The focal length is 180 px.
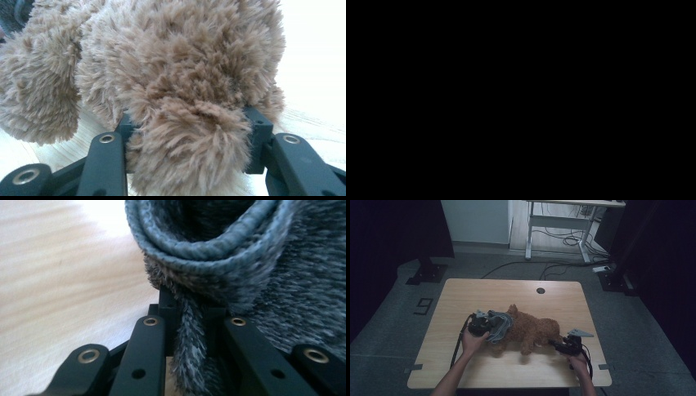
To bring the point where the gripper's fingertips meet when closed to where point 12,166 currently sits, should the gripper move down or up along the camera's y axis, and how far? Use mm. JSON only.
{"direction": "down", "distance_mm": 70}

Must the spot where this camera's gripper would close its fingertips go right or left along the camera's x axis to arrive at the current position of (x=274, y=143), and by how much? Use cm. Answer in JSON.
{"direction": "right", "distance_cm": 3.0}

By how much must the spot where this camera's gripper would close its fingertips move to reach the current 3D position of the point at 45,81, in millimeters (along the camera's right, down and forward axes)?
(-98, -18, 11)

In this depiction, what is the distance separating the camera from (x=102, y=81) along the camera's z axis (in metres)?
0.09

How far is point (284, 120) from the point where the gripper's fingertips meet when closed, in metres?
0.08

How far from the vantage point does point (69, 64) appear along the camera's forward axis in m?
0.12

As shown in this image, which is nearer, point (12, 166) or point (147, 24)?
point (147, 24)

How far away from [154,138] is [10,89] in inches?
4.40

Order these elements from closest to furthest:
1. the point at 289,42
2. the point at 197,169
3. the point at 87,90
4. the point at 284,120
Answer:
the point at 197,169
the point at 87,90
the point at 284,120
the point at 289,42

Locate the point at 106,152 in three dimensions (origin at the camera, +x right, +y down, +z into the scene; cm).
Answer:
(-2.3, 1.9, 6.2)

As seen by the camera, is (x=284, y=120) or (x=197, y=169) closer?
(x=197, y=169)

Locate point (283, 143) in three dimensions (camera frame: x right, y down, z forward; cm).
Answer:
(4.1, 1.7, 6.5)

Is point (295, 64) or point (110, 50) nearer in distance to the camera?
point (110, 50)

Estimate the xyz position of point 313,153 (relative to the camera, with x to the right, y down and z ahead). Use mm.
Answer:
(49, 19, 61)

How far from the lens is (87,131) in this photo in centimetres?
19.5

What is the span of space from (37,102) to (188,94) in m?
0.11

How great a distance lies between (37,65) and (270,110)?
14.6cm

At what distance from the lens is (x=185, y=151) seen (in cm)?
6.6

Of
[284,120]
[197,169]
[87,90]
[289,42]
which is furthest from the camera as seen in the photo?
[289,42]

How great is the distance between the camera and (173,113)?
70 mm

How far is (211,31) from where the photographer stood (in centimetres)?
7.5

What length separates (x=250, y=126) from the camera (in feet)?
0.23

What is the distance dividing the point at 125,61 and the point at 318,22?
0.23 m

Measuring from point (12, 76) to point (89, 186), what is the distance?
11.1 centimetres

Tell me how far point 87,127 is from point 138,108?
150mm

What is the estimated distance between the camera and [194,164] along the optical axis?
65 mm

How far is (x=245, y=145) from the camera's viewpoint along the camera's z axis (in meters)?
0.07
